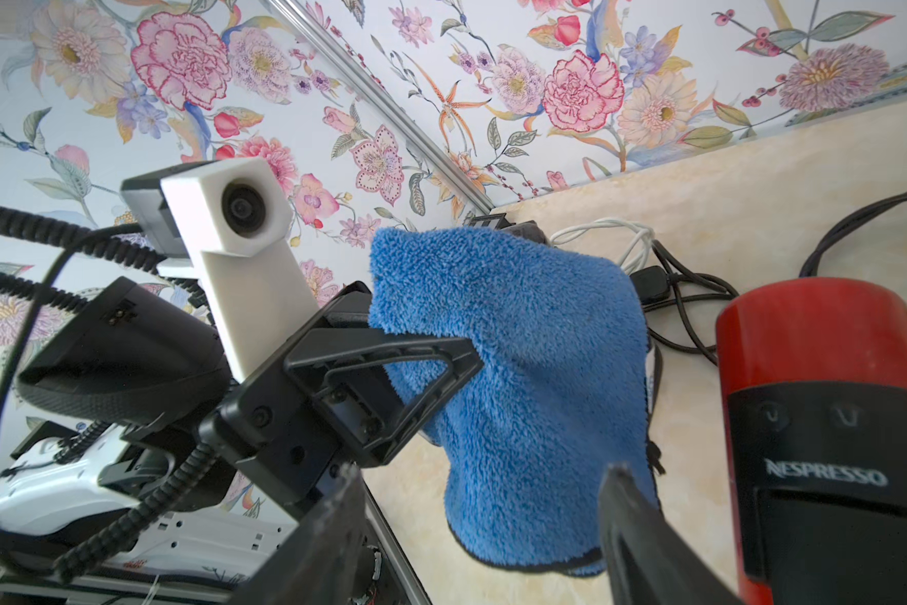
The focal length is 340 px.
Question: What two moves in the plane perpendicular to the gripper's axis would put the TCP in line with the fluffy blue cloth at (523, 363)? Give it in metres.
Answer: Right: 0.015 m / up: 0.010 m

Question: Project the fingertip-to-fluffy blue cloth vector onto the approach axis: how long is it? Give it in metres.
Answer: 0.041 m

